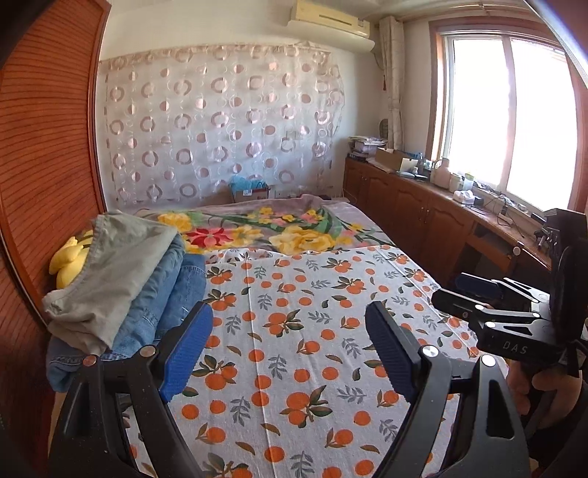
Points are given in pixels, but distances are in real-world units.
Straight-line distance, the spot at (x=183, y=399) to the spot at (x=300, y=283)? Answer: about 0.280 m
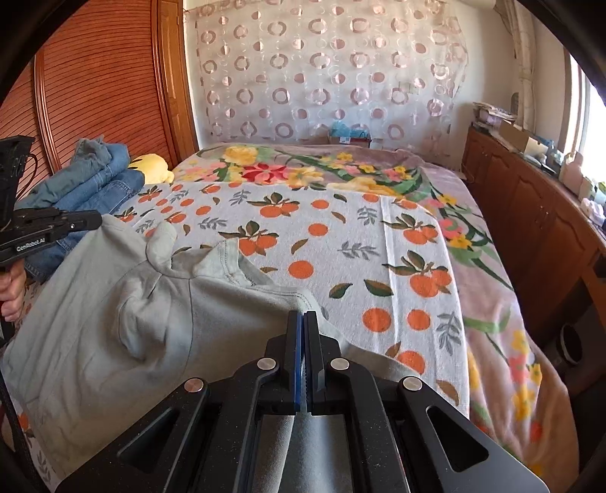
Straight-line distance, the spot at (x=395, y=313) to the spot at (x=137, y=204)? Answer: about 0.369 m
